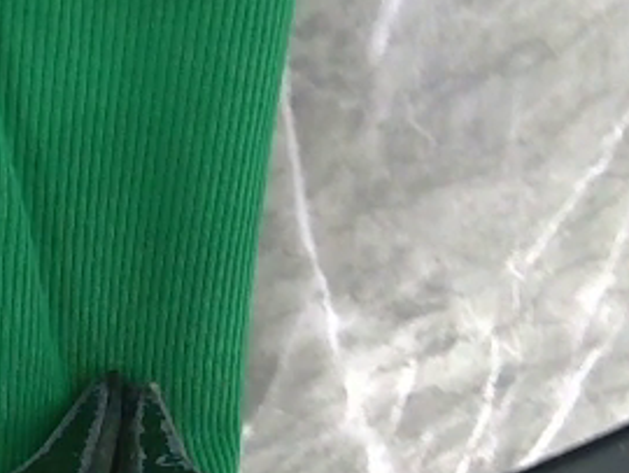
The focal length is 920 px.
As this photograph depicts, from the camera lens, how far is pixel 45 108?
0.128m

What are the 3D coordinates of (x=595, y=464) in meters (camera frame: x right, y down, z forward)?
(0.067, 0.056, 0.231)

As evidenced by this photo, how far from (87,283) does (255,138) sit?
34mm

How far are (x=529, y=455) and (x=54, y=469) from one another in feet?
0.472

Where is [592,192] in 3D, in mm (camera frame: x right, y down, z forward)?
(55, -9, 195)

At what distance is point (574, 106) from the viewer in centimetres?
18.3

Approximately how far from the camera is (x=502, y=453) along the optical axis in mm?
212

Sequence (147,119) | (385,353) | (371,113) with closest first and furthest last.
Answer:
(147,119)
(371,113)
(385,353)

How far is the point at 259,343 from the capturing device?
16.2cm

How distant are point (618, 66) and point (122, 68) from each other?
10.0 cm

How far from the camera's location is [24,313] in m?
0.133

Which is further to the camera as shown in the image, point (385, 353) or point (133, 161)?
point (385, 353)

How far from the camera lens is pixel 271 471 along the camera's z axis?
0.176 m

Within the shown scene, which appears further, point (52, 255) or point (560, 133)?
point (560, 133)

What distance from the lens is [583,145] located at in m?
0.188

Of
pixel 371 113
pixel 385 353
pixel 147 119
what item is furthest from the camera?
pixel 385 353

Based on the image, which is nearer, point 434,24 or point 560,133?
point 434,24

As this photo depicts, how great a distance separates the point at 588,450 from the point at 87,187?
150 millimetres

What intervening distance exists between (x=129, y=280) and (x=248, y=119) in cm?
3.1

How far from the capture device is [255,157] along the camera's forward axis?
0.144m

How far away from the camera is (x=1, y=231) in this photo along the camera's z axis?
0.418 ft

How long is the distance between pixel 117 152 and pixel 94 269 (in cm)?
1.9

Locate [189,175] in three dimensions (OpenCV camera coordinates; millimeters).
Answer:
(-19, -9, 139)
